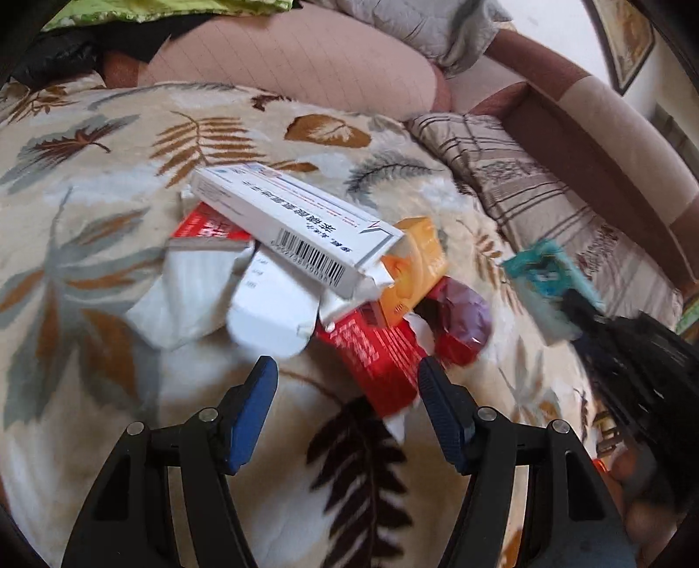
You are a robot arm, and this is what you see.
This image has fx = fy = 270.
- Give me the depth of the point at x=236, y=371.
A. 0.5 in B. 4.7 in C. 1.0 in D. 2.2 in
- B.
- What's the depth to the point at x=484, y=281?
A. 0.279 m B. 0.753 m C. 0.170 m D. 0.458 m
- A.
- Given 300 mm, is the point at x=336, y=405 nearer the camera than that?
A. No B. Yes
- B.
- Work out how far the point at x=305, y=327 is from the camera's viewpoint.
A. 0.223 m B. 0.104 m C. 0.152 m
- B.
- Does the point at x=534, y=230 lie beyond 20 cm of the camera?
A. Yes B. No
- A.
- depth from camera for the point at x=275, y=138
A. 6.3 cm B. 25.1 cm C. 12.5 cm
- B.
